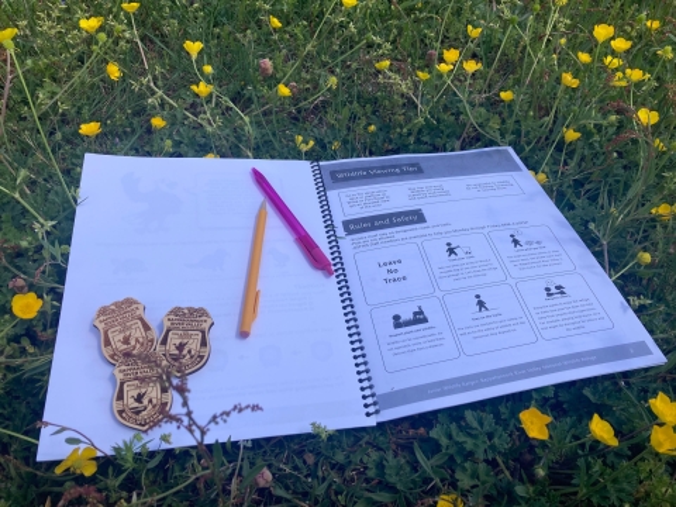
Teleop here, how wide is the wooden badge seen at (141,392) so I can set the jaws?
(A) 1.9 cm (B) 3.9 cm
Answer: B
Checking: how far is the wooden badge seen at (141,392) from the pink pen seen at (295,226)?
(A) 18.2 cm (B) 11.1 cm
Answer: A
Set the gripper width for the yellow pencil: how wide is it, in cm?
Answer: 0.7 cm
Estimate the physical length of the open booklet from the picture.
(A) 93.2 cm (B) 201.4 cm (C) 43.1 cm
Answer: C
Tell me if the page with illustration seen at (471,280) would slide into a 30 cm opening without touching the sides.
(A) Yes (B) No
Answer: A
